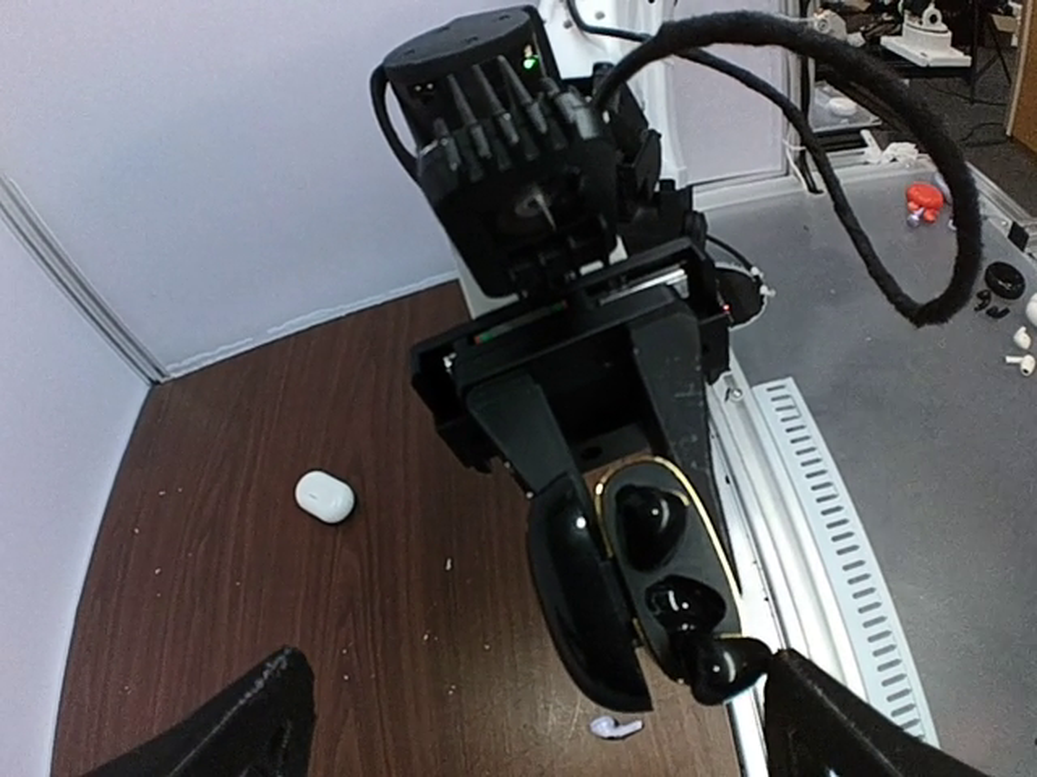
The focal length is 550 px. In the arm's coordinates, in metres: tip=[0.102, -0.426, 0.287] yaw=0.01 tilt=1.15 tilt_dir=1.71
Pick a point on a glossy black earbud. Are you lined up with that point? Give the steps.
Glossy black earbud: pixel (653, 513)
Going straight down, the gripper lands at: (654, 759)
Gap right in the picture ≈ 0.024 m
Gap up in the picture ≈ 0.036 m
Picture right, in the arm's axes = (cos(yaw), sin(yaw)) = (cos(0.01), sin(0.01)) = (1.000, 0.010)
Picture up, in the arm's axes = (-sin(yaw), cos(yaw)) = (-0.010, 1.000)
Move = gap right × picture right + gap up × picture up = 0.024 × (1.000, 0.010) + 0.036 × (-0.010, 1.000) = (0.024, 0.036) m
New position = tip + move = (0.102, -0.426) + (0.024, 0.036) = (0.126, -0.390) m
Length of the move = √(0.024² + 0.036²) = 0.043 m
Lined up (within 0.02 m)? 0.043 ≥ 0.02, so no
